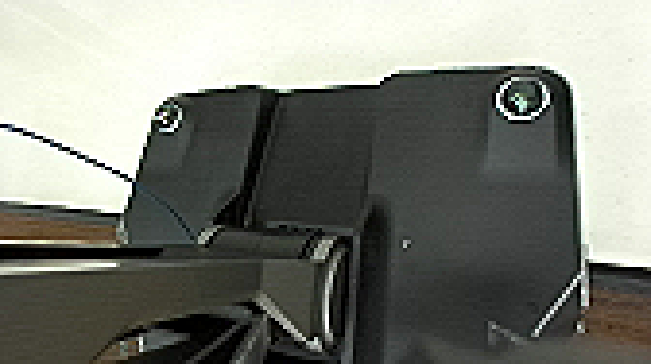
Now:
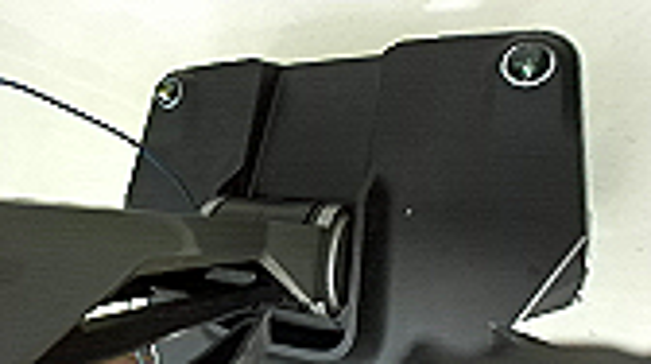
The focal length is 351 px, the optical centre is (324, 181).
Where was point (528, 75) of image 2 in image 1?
[523, 110]
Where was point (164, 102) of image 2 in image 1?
[164, 125]
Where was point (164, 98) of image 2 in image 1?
[164, 122]
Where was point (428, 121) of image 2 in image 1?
[424, 154]
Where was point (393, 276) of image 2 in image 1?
[389, 310]
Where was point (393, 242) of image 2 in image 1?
[389, 274]
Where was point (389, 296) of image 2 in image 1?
[385, 330]
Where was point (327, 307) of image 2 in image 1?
[323, 344]
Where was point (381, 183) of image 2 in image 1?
[378, 214]
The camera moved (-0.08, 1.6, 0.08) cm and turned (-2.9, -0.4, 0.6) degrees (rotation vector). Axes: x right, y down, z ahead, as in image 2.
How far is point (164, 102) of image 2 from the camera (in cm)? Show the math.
In image 1: (164, 125)
Lens distortion: small
With the camera's turn undone = (164, 125) rotated by (2.9, 0.4, -0.6) degrees = (165, 109)
Parallax in y = 109 - 102 = 7 px, too small to triangulate
Depth by eye ≈ 59.5 cm
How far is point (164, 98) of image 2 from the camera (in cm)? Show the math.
In image 1: (164, 122)
Lens distortion: small
With the camera's turn undone = (164, 122) rotated by (2.9, 0.4, -0.6) degrees = (165, 105)
Parallax in y = 105 - 98 = 7 px, too small to triangulate
Depth by eye ≈ 59.1 cm
